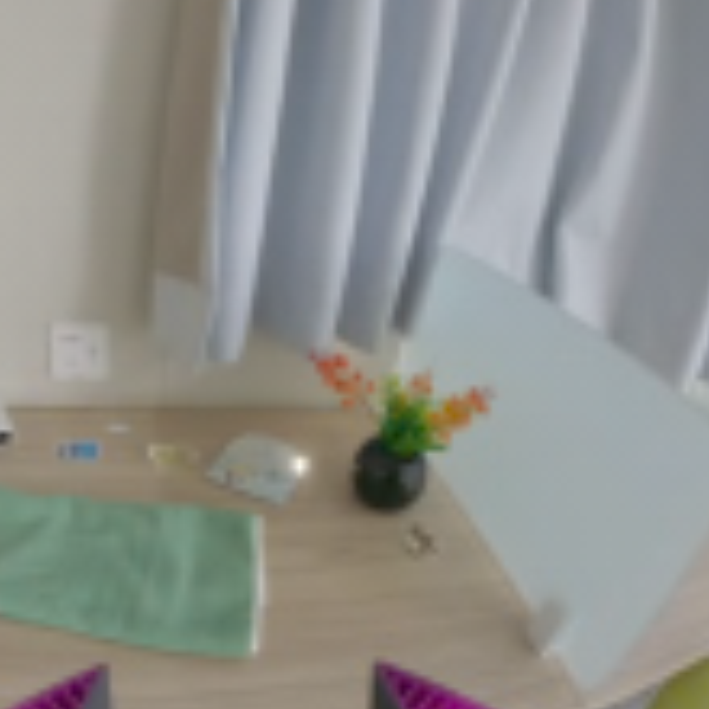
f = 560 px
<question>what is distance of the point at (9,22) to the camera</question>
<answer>54.2 centimetres.</answer>
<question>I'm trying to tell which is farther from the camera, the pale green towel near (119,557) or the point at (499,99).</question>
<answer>The point at (499,99).</answer>
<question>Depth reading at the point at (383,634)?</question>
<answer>54.3 centimetres.</answer>
